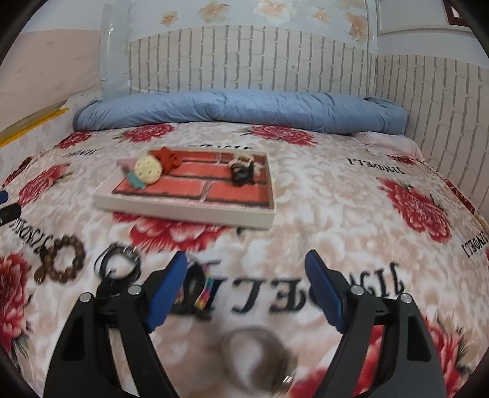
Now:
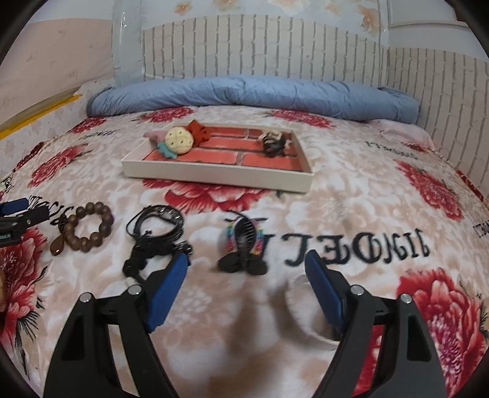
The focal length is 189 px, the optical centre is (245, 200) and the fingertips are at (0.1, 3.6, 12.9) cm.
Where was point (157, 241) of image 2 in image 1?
[118, 282]
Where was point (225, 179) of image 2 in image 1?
[186, 216]
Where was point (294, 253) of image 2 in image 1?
[243, 300]
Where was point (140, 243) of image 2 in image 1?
[103, 283]
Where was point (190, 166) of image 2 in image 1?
[152, 204]
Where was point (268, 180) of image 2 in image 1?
[228, 218]
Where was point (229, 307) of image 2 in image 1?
[176, 349]
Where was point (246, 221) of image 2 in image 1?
[197, 267]
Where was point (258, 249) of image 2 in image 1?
[203, 299]
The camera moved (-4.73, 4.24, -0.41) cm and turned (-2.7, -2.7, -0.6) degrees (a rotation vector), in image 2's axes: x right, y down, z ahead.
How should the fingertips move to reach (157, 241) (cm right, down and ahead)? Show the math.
In image 1: (118, 282)
Lens distortion: too large to triangulate
Estimated depth: about 18.3 cm
Right of the camera: about -9.3 cm
Down from the camera: about 4.3 cm
From the fingertips = (right, down, depth) - fingertips = (-9.3, 4.3, 18.3) - (0.1, 3.6, 12.9) = (-9.4, 0.7, 5.4) cm
Between the fingers? no
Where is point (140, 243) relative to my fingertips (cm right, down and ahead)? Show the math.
In image 1: (103, 283)
Lens distortion: too large to triangulate
Estimated depth: about 17.9 cm
Right of the camera: about -11.4 cm
Down from the camera: about 4.6 cm
From the fingertips = (right, down, depth) - fingertips = (-11.4, 4.6, 17.9) - (0.1, 3.6, 12.9) = (-11.5, 1.0, 5.0) cm
Between the fingers? no
